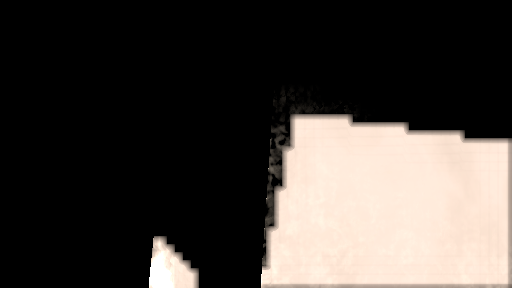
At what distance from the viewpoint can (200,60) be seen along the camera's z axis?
3.108m

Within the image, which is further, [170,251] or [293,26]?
[170,251]

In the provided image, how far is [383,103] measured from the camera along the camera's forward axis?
1612 mm

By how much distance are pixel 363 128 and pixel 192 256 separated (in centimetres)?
149.4

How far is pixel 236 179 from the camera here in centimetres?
180.7

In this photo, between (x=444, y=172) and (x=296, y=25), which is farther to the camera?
(x=444, y=172)

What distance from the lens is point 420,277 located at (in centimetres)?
158.4

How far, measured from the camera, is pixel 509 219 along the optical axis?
175.4 centimetres

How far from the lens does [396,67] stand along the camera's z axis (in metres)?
1.648

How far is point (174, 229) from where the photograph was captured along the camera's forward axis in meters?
3.455

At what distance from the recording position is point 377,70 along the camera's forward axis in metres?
1.618

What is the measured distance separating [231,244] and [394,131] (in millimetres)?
818

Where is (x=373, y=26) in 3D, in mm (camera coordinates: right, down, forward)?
(464, -464, 1633)

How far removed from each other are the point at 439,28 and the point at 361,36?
1.273ft

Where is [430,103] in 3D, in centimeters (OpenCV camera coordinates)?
(71.0, -16.5, 168.4)

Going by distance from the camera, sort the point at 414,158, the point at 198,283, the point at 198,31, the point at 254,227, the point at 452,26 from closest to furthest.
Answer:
the point at 254,227 → the point at 414,158 → the point at 452,26 → the point at 198,283 → the point at 198,31

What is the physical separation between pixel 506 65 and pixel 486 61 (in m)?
0.114

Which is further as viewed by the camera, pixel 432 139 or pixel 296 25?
pixel 432 139

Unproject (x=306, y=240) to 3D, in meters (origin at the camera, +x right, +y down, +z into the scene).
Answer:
(0.177, 0.338, 1.451)

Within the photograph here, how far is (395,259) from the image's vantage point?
1558 millimetres

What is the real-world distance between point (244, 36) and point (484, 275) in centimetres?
145.2

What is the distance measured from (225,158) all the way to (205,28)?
1384 mm

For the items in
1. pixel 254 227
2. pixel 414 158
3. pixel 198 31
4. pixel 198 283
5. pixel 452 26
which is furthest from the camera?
pixel 198 31
